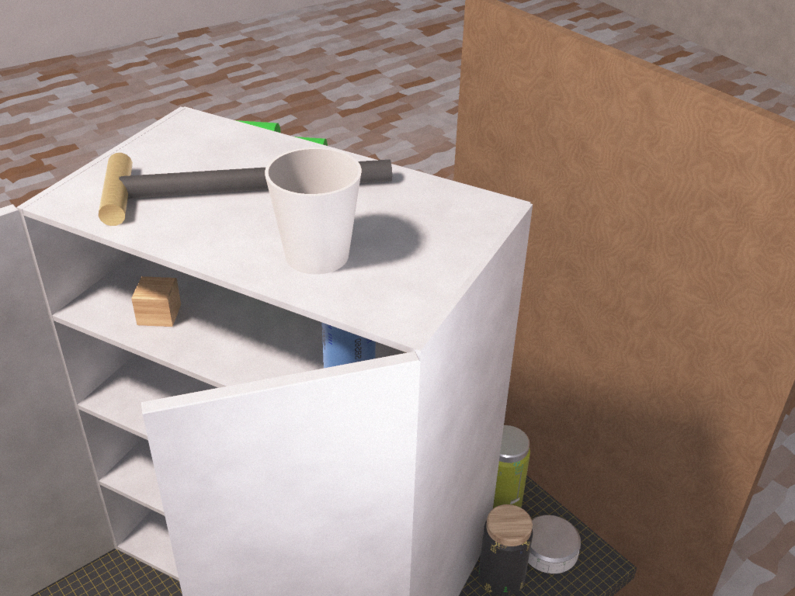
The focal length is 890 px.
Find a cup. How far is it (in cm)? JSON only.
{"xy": [314, 216], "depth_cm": 82.2}
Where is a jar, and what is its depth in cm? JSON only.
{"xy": [505, 550], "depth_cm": 120.2}
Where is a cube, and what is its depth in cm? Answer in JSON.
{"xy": [156, 301], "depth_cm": 101.1}
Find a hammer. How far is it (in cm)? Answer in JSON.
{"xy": [193, 183], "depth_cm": 96.9}
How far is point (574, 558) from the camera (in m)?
1.295
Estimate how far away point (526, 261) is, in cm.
170.3
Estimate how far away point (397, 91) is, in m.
4.089
